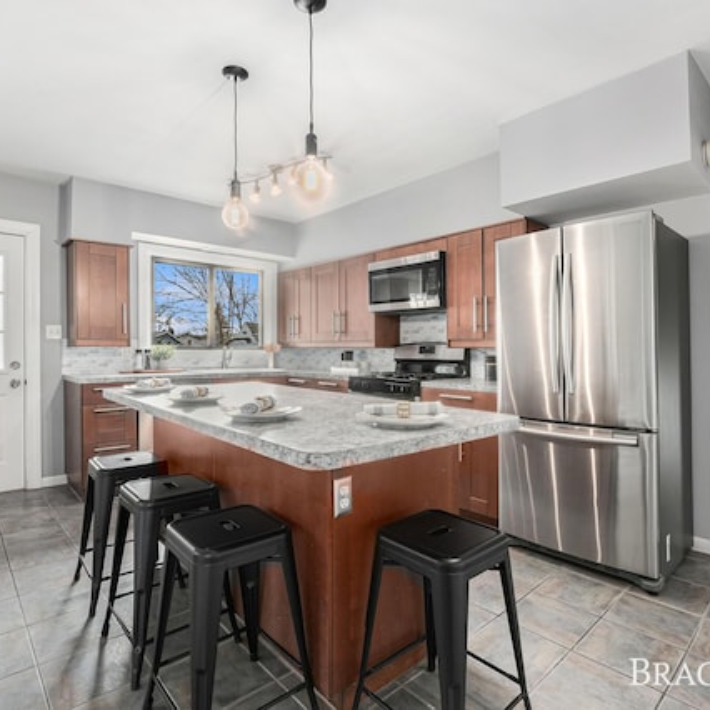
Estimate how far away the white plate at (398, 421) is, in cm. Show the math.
Opposite edges: (361, 420), (445, 422)
Real size ≈ 26.4 cm
Apparent size = √((445 − 361)² + (422 − 420)²) = 84 px
Focal length ≈ 490 px
Distance = focal length × real size / apparent size = 490 × 26.4 / 84 = 154.0 cm
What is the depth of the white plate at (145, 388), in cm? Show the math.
Opposite edges: (123, 389), (174, 386)
Real size ≈ 27.7 cm
Apparent size = √((174 − 123)² + (389 − 386)²) = 51 px
Distance = focal length × real size / apparent size = 490 × 27.7 / 51 = 266.1 cm
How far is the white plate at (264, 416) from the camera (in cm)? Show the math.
Opposite edges: (227, 416), (300, 412)
Real size ≈ 24.4 cm
Apparent size = √((300 − 227)² + (416 − 412)²) = 73 px
Distance = focal length × real size / apparent size = 490 × 24.4 / 73 = 163.8 cm
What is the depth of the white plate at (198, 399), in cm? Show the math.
Opposite edges: (170, 399), (221, 397)
Real size ≈ 22.3 cm
Apparent size = √((221 − 170)² + (399 − 397)²) = 51 px
Distance = focal length × real size / apparent size = 490 × 22.3 / 51 = 214.3 cm
